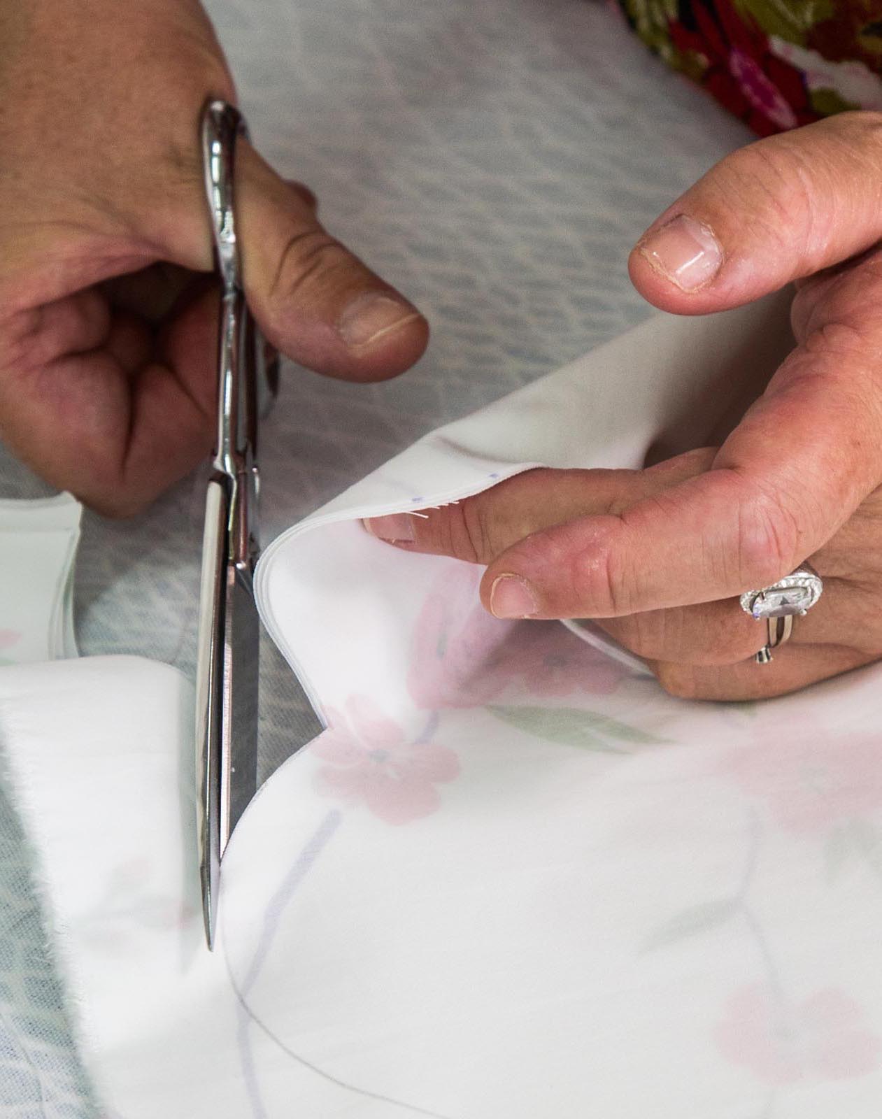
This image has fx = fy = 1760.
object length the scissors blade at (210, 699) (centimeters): 8.8
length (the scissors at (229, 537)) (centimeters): 16.7
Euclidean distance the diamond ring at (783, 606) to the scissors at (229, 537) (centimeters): 11.1
